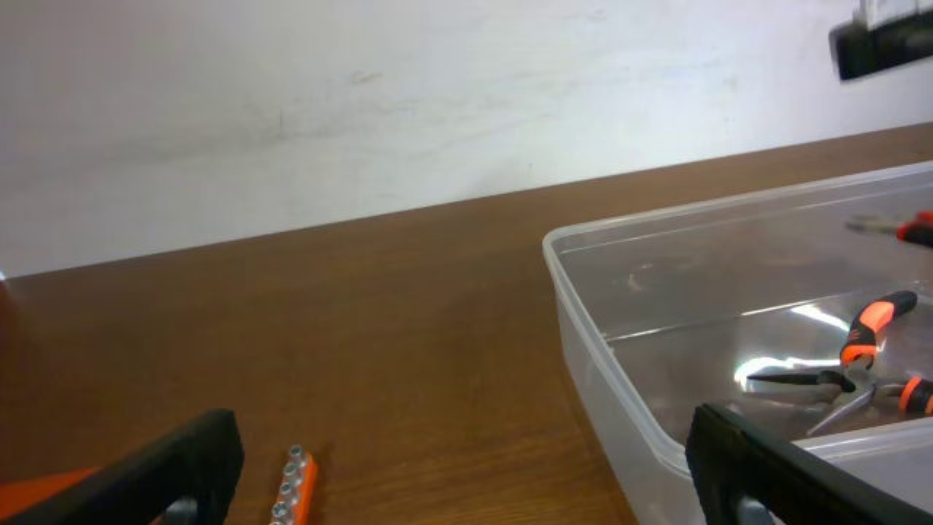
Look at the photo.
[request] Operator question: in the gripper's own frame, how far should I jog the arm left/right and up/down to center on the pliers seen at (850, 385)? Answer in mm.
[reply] It's 230 millimetres to the right and 117 millimetres down.
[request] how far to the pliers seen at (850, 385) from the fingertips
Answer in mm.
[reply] That's about 298 millimetres.
